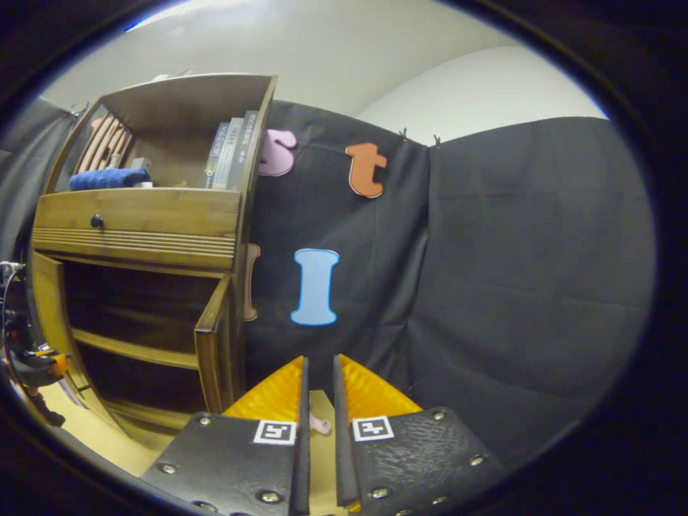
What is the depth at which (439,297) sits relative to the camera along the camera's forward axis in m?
0.86

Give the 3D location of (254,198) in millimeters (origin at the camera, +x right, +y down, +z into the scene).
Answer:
(-307, -239, 737)

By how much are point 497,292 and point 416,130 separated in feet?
4.28

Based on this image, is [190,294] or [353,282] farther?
[353,282]

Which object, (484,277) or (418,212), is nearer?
(484,277)

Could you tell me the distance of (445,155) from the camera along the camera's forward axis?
956 mm

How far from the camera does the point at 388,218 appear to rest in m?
0.96

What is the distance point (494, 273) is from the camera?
665 millimetres

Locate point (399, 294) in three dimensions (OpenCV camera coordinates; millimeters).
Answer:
(249, 179, 985)

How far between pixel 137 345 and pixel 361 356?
85.7 cm

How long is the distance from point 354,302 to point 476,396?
638mm

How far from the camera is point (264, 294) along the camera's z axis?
758 millimetres

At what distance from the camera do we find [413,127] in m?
1.35

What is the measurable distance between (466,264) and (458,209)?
266 mm

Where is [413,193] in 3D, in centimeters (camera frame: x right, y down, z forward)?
(32.8, -33.6, 100.0)

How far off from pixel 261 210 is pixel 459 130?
1.16 m

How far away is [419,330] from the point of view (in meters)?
0.91

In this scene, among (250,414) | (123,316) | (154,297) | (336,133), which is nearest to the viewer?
(250,414)

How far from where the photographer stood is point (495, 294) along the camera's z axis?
64.0cm

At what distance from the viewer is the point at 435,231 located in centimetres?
96.3

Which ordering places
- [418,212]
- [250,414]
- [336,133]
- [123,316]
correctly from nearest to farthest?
1. [250,414]
2. [123,316]
3. [336,133]
4. [418,212]

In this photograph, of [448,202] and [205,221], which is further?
[448,202]

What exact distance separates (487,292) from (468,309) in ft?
0.34
